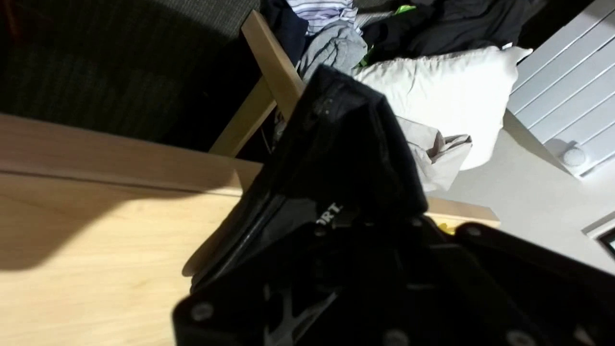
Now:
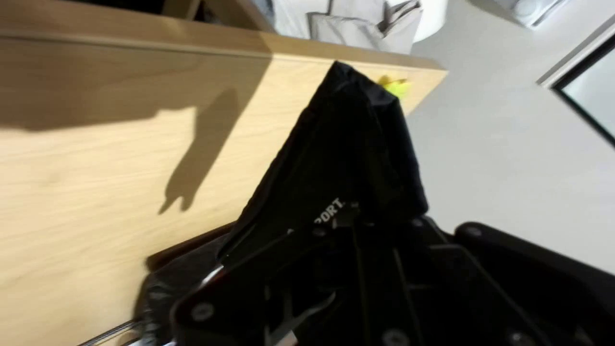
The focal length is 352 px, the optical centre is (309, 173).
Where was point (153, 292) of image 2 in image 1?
out of view
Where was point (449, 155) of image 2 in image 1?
hidden
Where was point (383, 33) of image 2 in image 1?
[432, 160]
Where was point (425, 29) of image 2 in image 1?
[472, 160]
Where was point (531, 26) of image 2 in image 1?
[579, 176]
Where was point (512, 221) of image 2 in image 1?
out of view
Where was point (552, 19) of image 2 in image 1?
[600, 174]
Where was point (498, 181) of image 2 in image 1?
hidden
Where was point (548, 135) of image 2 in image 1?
hidden
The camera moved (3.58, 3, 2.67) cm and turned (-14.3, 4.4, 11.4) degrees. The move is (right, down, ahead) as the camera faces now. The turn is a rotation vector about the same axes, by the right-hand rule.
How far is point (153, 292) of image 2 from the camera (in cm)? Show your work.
In image 1: out of view, so can't triangulate
Depth by eye ≈ 42.8 cm
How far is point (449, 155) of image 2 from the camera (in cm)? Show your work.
In image 1: hidden, so can't triangulate
Depth by eye ≈ 150.1 cm
